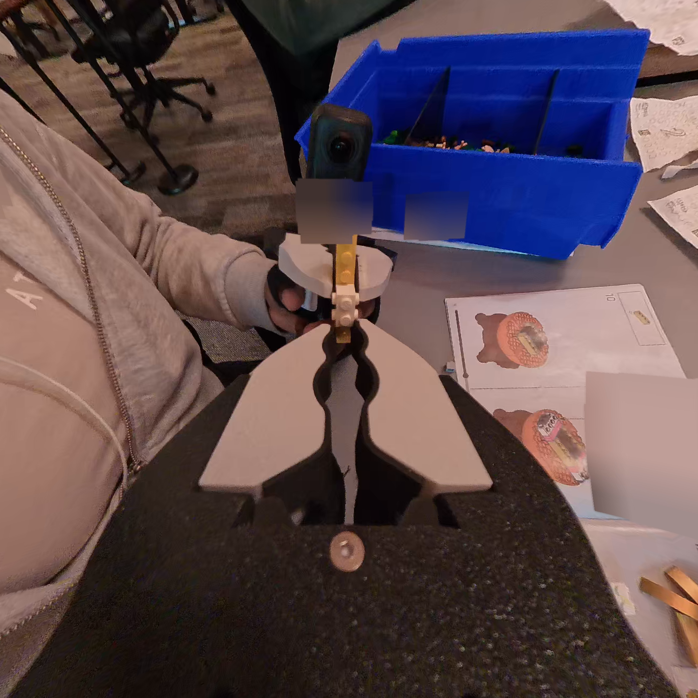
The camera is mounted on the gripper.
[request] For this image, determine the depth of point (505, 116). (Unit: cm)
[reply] 36.1cm or so.
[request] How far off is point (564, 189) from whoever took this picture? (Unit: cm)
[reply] 22.9cm from the camera.
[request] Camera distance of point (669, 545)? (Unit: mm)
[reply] Approximately 194mm.
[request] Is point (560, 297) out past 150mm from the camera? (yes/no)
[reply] yes
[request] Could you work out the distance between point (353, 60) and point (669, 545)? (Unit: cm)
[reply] Around 69.8cm.
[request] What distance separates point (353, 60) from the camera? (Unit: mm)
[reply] Somewhere near 480mm.
